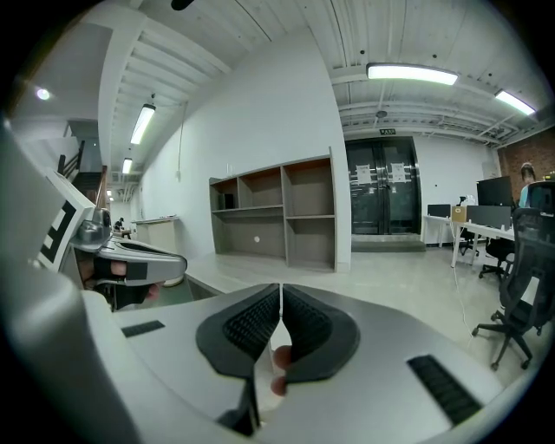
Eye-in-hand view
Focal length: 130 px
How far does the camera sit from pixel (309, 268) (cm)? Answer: 64.6
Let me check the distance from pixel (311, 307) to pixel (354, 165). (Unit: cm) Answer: 352.0
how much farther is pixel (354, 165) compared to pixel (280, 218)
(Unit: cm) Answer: 197.0
